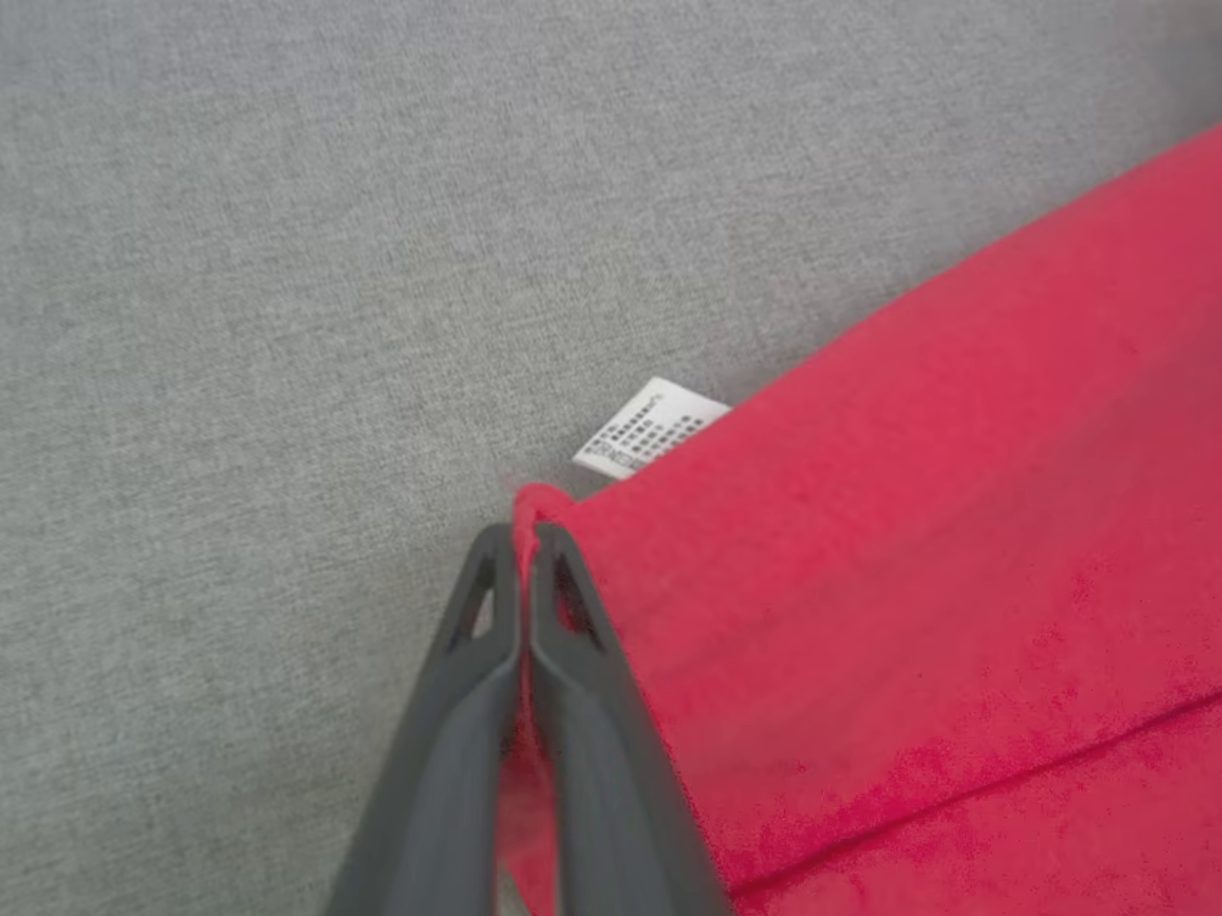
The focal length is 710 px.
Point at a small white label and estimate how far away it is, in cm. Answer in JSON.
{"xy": [645, 428], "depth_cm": 17.3}
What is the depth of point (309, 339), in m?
0.174
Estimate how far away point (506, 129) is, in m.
0.197
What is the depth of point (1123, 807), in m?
0.160
